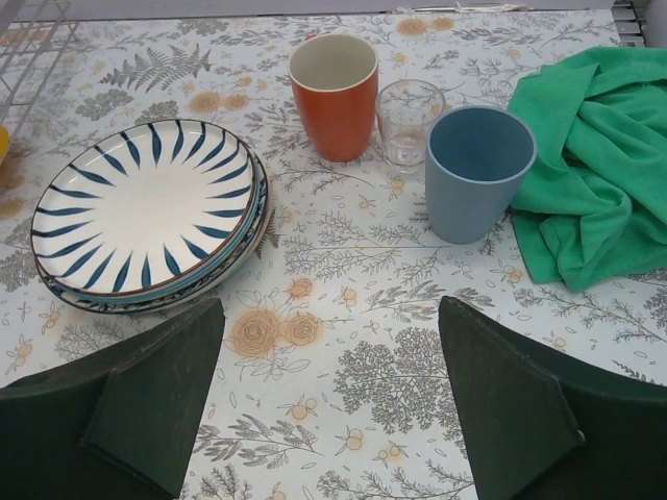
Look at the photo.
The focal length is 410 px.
The real width of the orange mug at (331, 67) is roughly 7.3 centimetres.
The actual length of the orange mug at (331, 67) is close to 11.9 centimetres.
